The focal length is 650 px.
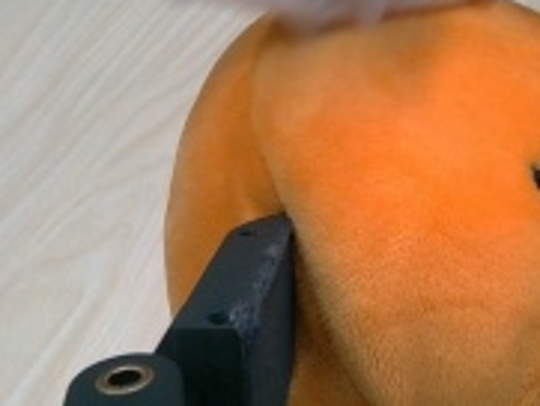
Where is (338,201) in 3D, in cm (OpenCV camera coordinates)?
(1.0, 0.0, 9.0)

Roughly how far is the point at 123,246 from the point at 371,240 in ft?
0.549

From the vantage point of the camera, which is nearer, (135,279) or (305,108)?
(305,108)

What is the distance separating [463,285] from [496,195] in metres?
0.015

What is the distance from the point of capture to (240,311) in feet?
0.240

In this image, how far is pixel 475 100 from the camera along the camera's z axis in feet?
0.318

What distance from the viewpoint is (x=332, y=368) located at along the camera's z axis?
0.087m

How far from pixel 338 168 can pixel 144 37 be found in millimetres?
280

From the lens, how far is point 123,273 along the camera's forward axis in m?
0.231

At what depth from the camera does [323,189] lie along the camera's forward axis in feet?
0.300

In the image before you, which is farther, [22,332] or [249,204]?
[22,332]

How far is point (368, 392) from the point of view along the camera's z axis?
82 millimetres

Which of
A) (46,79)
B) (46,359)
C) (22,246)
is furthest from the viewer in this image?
(46,79)

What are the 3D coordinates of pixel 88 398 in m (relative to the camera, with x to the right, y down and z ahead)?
(-0.017, 0.019, 0.065)

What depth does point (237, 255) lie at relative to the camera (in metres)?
0.087

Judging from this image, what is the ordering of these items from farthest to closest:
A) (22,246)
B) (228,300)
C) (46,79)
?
1. (46,79)
2. (22,246)
3. (228,300)

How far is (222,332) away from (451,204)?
3.7 centimetres

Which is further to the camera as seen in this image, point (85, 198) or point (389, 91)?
point (85, 198)

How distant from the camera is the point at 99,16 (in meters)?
0.374

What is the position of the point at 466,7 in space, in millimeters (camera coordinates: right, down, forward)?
(35, -35, 113)

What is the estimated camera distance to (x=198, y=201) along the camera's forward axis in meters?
0.111

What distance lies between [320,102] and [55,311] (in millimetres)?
156

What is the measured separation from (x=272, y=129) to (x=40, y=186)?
19.6cm
